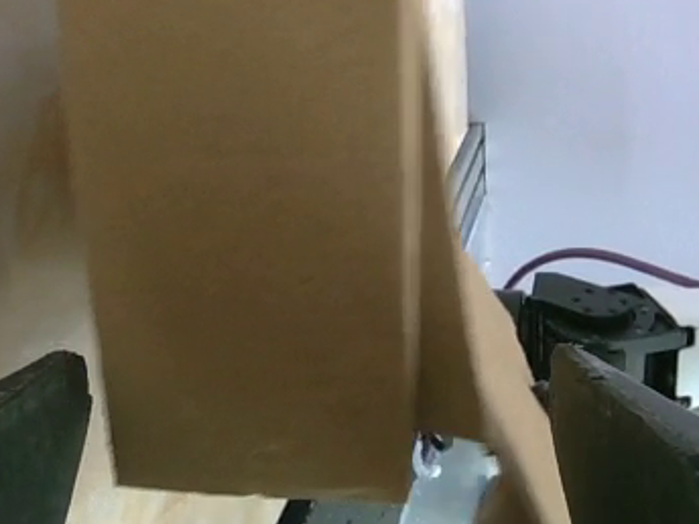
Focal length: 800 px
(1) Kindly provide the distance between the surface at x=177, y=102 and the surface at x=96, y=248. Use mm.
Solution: 28
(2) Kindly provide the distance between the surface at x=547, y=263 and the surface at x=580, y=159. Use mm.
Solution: 115
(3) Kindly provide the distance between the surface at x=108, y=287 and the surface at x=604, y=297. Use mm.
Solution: 399
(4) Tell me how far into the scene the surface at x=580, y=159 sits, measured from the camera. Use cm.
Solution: 77.1
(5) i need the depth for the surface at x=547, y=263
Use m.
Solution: 0.827
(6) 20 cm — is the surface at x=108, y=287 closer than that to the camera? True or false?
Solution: true
